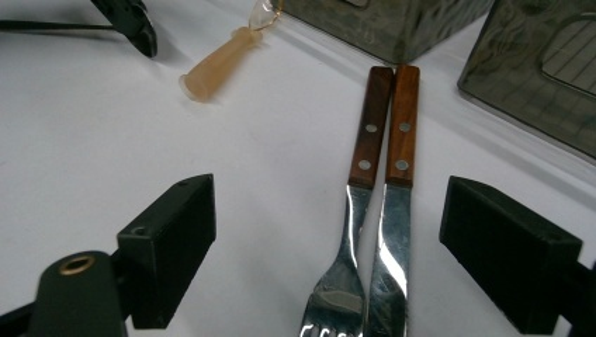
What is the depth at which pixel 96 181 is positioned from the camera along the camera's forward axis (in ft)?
0.542

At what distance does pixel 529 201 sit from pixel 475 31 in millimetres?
164

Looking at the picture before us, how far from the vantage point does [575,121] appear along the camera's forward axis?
0.509 feet

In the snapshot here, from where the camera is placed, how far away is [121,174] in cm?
16.8

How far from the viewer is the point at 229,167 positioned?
0.548 feet

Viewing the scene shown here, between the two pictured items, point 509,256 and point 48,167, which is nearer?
point 509,256

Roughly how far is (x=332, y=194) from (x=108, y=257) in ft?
0.355

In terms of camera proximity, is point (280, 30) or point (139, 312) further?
point (280, 30)

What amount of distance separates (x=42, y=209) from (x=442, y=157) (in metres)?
0.211

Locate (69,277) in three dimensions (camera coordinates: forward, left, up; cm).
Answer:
(5.5, 4.1, -2.0)

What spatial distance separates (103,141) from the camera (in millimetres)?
184

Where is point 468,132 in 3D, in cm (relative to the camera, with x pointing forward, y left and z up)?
(17.7, -10.0, 2.1)

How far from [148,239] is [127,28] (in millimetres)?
227

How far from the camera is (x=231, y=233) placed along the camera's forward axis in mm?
142

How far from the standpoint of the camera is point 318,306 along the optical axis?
11.9cm

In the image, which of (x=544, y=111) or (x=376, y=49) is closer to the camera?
(x=544, y=111)

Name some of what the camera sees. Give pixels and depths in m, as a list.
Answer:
- fork (356, 204): 0.146 m

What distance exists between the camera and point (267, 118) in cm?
19.0
